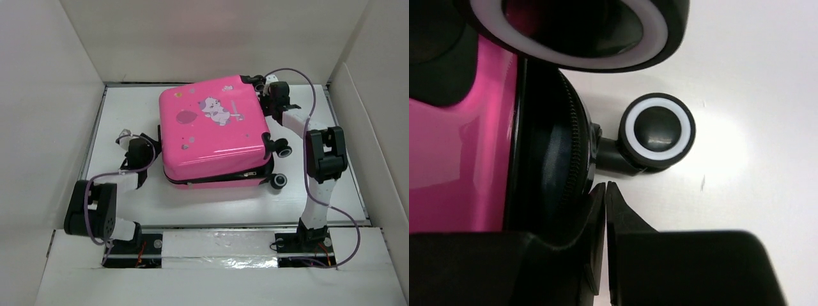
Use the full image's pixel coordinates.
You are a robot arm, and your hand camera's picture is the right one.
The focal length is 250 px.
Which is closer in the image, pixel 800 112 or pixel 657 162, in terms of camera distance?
pixel 657 162

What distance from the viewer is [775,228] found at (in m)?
0.221

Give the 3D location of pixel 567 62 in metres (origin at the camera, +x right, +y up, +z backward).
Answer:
(-0.021, 0.042, -0.113)

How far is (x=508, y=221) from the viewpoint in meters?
0.121

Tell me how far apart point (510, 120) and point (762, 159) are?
0.212 meters

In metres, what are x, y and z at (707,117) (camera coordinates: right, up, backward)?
(0.084, 0.034, -0.229)

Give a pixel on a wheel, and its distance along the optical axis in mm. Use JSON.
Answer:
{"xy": [657, 131], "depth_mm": 166}

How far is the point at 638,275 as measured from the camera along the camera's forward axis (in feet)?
0.099

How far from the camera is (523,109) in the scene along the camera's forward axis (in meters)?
0.126

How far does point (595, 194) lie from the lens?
121 mm

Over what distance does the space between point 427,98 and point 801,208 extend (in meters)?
0.280

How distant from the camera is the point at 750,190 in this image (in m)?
0.224

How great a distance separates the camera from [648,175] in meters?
0.224

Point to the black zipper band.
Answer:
(559, 153)

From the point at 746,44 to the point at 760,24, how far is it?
0.96 inches

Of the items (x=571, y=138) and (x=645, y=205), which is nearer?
(x=571, y=138)

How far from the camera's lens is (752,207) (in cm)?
22.3

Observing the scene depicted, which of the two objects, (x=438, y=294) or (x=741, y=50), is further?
(x=741, y=50)

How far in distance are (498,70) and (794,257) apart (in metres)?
0.269
